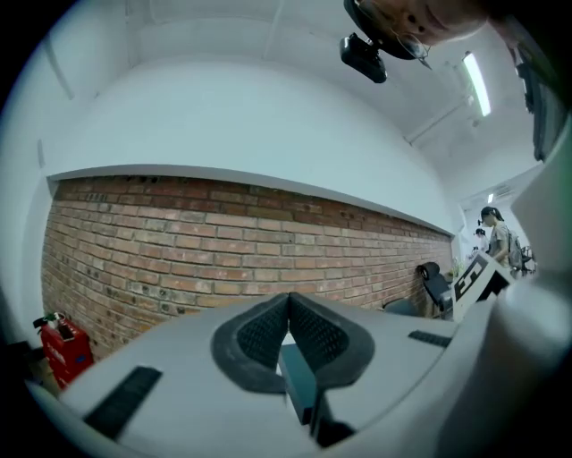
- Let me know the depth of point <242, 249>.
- 563 mm
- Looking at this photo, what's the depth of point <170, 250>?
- 461 mm
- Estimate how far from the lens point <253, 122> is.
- 571 mm
